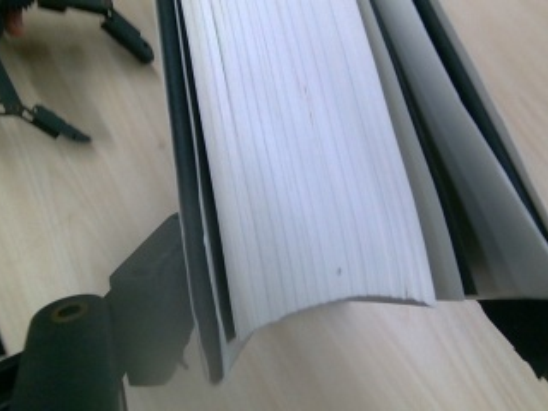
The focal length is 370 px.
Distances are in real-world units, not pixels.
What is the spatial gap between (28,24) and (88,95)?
3.29 inches

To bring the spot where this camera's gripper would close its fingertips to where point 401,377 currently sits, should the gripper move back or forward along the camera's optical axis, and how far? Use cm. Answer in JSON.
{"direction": "forward", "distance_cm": 13.5}

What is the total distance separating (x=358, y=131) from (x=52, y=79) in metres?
0.308

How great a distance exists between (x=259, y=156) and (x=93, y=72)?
0.283 metres

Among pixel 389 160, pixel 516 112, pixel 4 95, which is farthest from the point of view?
pixel 516 112

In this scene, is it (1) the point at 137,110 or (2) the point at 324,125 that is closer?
(2) the point at 324,125

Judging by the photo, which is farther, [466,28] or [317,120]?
[466,28]

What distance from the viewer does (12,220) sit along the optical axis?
284mm

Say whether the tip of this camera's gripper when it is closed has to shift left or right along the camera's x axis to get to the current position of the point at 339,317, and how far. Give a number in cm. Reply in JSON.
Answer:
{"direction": "right", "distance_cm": 2.7}

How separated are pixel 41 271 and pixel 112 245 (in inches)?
1.96

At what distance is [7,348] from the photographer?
263 millimetres

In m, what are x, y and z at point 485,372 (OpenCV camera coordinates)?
(0.146, 0.116, 0.244)

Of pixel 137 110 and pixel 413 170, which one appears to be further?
pixel 137 110

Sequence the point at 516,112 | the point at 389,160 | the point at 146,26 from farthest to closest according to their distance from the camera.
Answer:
the point at 146,26 → the point at 516,112 → the point at 389,160

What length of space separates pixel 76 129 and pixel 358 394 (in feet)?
0.877

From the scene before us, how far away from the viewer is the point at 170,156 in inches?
11.42

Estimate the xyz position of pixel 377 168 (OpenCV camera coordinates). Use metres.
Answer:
(0.024, -0.008, 0.084)

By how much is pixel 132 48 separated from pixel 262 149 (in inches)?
10.19

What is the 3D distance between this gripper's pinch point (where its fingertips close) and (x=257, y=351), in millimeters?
174

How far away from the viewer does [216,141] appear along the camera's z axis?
0.083 metres

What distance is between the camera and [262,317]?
3.05 inches

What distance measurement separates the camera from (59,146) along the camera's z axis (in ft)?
0.971

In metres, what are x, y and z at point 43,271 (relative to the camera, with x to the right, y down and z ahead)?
(-0.160, 0.046, 0.274)

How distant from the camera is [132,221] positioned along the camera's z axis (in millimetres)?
280

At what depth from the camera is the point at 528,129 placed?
0.929ft

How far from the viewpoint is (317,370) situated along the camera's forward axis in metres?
0.250

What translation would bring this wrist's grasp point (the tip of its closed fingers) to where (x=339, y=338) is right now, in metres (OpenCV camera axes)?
(0.027, 0.086, 0.143)
